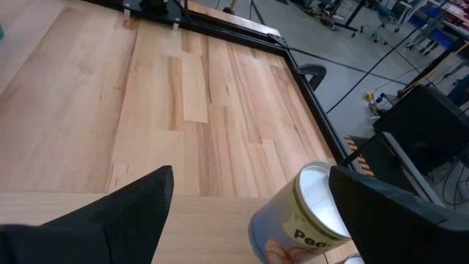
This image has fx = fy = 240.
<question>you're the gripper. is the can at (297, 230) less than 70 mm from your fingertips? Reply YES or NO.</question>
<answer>NO</answer>
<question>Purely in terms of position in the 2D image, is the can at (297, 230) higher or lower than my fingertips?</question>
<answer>lower</answer>
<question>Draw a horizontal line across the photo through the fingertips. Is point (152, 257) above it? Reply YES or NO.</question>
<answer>NO</answer>
